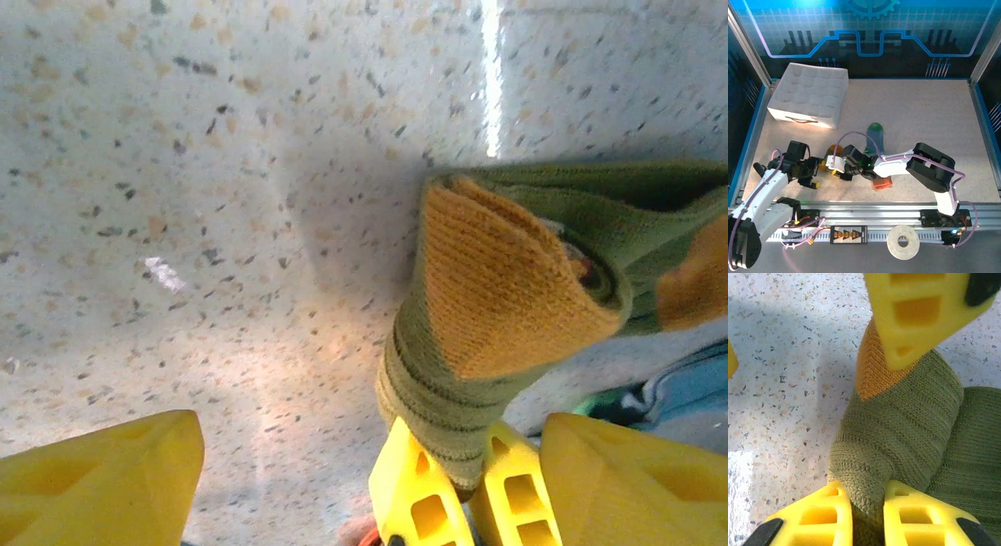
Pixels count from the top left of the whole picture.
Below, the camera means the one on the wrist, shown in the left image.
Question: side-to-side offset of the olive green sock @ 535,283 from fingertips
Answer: right: 3.3 centimetres

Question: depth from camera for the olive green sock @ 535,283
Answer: approx. 9.0 centimetres

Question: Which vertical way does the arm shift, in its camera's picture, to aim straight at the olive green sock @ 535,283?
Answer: up

